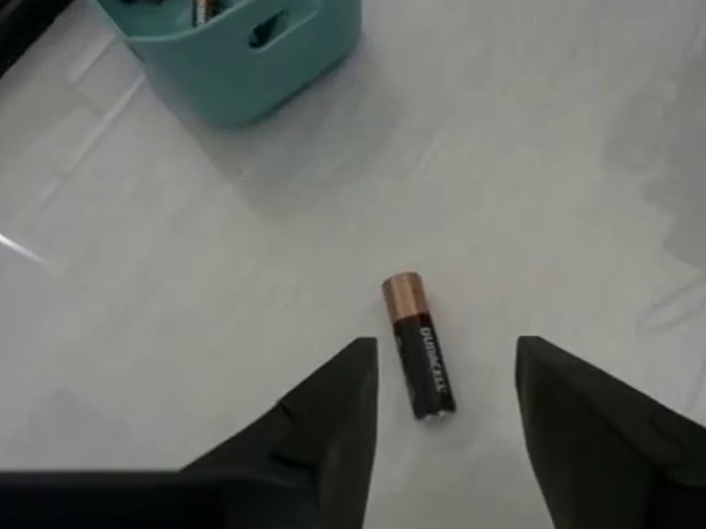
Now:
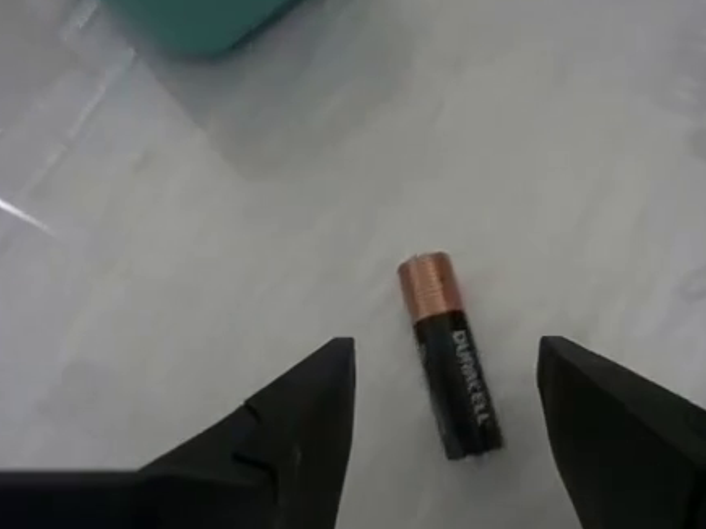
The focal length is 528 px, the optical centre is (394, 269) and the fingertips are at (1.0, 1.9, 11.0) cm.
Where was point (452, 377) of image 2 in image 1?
[420, 360]
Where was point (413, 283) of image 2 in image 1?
[393, 294]
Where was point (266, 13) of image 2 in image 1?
[286, 94]
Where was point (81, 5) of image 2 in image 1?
[131, 82]
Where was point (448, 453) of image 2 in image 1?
[416, 415]
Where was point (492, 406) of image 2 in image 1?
[448, 381]
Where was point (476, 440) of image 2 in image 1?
[435, 404]
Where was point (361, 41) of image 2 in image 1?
[361, 114]
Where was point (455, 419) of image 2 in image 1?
[422, 390]
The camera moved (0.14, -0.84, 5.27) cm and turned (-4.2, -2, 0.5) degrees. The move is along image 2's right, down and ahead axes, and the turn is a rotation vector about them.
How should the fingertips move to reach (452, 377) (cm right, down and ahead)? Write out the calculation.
Same point in image 1: (420, 360)
Lens distortion: small
With the camera's turn undone = (420, 360) rotated by (4.2, 2, -0.5) degrees = (439, 320)
Parallax in y = 320 - 377 = -57 px
Pixels from centre = 320 - 269 = 51 px
Depth = (focal length * move down - pixels from centre * move ahead) / parallax = (528 * (-0.84) - 51 * 5.27) / (-57) = (-443.52 - 268.77) / (-57) = -712.29 / (-57) = 12.5 cm
Right of the camera = (x - centre x) * depth / focal length = (452 - 394) * 12.5 / 528 = 1.4 cm
Down from the camera = (y - centre y) * depth / focal length = (377 - 269) * 12.5 / 528 = 2.6 cm
From the fingertips = (right, down, depth) - fingertips = (1.4, 2.6, 12.5) - (1.0, 1.9, 11.0) = (0.4, 0.7, 1.5) cm
Between the fingers? maybe
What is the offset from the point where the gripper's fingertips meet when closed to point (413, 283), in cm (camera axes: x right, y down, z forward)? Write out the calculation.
Same point in image 1: (393, 294)
Lens distortion: small
With the camera's turn undone = (393, 294) rotated by (4.2, 2, -0.5) degrees = (411, 255)
Parallax in y = 255 - 283 = -28 px
Pixels from centre = 255 - 269 = -14 px
Depth = (focal length * move down - pixels from centre * move ahead) / parallax = (528 * (-0.84) - (-14) * 5.27) / (-28) = (-443.52 - (-73.78)) / (-28) = -369.74 / (-28) = 13.2 cm
Right of the camera = (x - centre x) * depth / focal length = (413 - 394) * 13.2 / 528 = 0.5 cm
Down from the camera = (y - centre y) * depth / focal length = (283 - 269) * 13.2 / 528 = 0.3 cm
From the fingertips = (right, down, depth) - fingertips = (0.5, 0.3, 13.2) - (1.0, 1.9, 11.0) = (-0.5, -1.6, 2.2) cm
Between the fingers? no
